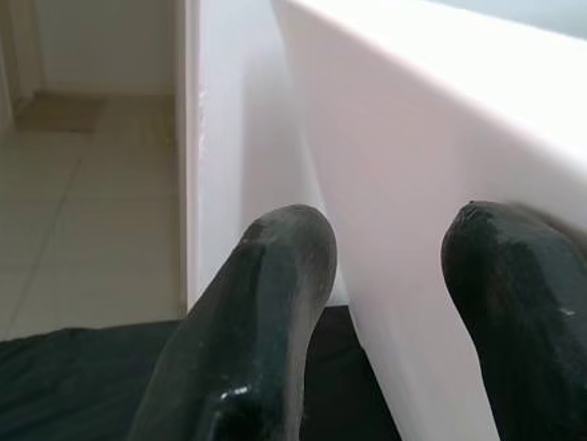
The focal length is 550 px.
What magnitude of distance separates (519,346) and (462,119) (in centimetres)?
5.0

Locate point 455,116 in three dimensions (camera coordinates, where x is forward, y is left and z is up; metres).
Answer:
(0.103, -0.032, 0.020)

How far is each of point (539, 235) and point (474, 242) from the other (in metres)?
0.010

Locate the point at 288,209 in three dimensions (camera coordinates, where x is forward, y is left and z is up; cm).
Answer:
(9.5, 0.1, 0.2)

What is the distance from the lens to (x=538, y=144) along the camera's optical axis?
8.2cm

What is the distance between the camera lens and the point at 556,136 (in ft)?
0.263

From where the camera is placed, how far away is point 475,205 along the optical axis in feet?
0.281

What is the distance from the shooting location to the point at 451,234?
0.281 feet

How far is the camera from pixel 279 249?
77 mm

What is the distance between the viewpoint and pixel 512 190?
9.0 centimetres

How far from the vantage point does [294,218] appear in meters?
0.090

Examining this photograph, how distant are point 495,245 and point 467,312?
13 millimetres

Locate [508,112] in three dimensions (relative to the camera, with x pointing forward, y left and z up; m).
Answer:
(0.088, -0.036, 0.018)

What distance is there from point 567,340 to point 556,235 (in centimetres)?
1.7

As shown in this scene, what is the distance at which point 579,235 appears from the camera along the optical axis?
76mm

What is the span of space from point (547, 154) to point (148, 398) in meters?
0.066

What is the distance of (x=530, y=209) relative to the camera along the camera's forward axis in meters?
0.087
